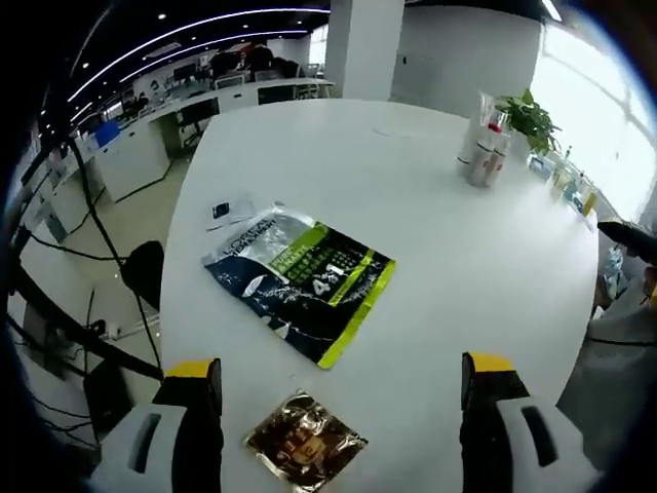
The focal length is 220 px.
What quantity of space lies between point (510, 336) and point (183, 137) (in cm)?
347.7

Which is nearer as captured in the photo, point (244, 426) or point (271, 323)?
point (244, 426)

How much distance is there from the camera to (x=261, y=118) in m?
0.537

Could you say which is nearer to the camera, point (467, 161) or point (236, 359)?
point (236, 359)

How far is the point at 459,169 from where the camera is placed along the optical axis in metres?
0.350

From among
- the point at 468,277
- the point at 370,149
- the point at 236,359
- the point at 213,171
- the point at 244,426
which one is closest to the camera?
the point at 244,426

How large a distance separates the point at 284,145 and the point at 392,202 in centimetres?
26.0

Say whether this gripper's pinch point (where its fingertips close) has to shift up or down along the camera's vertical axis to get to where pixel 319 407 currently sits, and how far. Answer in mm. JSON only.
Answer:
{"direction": "down", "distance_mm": 50}

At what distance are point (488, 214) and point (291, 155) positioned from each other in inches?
13.87

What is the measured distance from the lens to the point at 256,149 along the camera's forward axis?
36.7 cm

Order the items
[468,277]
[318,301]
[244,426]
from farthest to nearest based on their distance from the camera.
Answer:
1. [468,277]
2. [318,301]
3. [244,426]

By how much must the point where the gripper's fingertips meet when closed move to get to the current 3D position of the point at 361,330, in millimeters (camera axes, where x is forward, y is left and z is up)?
(39, -21, -4)

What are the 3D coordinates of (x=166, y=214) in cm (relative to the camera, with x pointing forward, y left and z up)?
(133.1, 139.8, 37.4)

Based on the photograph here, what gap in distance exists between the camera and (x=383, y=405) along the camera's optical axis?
12.6cm

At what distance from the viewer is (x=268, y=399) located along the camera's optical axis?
123 mm

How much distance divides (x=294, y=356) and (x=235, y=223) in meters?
0.165

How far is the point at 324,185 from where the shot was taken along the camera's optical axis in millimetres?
287

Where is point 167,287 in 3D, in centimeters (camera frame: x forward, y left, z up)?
(16.8, 17.2, -2.7)

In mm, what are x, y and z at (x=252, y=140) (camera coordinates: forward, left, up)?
(404, 193, 268)

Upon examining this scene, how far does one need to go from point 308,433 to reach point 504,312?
21.6 cm

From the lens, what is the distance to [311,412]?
12.1 cm

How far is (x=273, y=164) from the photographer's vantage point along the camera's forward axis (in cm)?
32.4

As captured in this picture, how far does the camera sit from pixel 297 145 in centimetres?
38.1

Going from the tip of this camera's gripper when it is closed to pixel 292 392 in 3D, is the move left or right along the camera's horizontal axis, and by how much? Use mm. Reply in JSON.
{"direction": "left", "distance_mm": 30}

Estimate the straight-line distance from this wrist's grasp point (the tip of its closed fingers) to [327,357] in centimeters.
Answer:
3.0

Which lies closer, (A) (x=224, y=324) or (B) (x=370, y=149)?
(A) (x=224, y=324)

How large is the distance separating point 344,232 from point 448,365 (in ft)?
0.539
